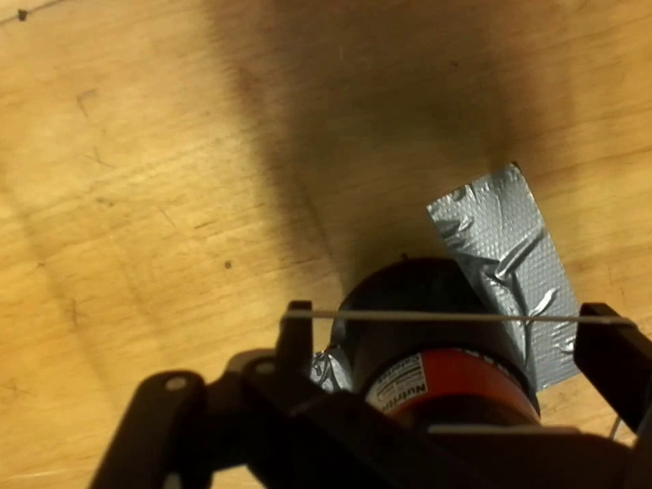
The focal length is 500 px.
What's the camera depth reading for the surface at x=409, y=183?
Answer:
25.0 cm
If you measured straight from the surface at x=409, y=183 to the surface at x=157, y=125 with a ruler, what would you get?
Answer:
12.7 cm
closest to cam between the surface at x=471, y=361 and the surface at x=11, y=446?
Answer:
The surface at x=471, y=361
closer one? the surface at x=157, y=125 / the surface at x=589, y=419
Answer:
The surface at x=157, y=125
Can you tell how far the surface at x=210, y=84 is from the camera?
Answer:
24.1 cm
